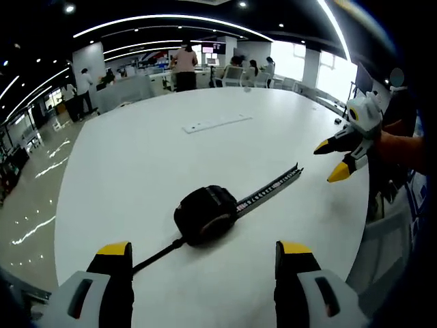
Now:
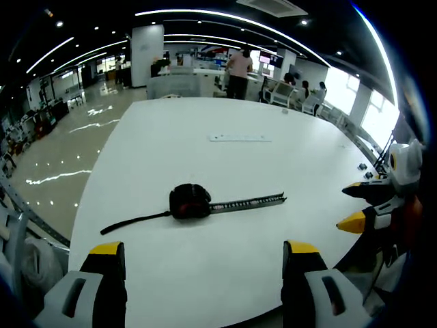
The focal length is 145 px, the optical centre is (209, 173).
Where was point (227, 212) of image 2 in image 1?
[254, 210]
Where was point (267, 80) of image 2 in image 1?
[214, 69]
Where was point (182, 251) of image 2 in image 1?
[226, 285]
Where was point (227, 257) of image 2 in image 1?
hidden
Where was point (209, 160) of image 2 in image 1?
[199, 154]
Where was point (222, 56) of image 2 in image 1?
[164, 59]
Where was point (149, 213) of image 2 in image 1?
[153, 252]
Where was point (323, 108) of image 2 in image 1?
[274, 81]
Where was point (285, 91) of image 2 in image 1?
[236, 74]
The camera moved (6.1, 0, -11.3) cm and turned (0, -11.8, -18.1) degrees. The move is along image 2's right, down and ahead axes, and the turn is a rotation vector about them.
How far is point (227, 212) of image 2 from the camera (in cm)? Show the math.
Same point in image 1: (254, 210)
Lens distortion: small
Without the rotation = (254, 210) rotated by (0, 11.8, 18.1) degrees = (273, 231)
Shift in x = 273 - 227 = 46 px
Pixels from centre = 273 - 209 = 64 px
Depth = (focal length × move right - pixels from centre × move ahead) / shift = (145 × 6.1 - 64 × (-11.3)) / 46 = (884.5 - (-723.2)) / 46 = 1607.7 / 46 = 35.0 cm
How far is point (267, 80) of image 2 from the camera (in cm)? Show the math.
Same point in image 1: (214, 69)
Lens distortion: too large to triangulate
Estimated depth ≈ 279.2 cm
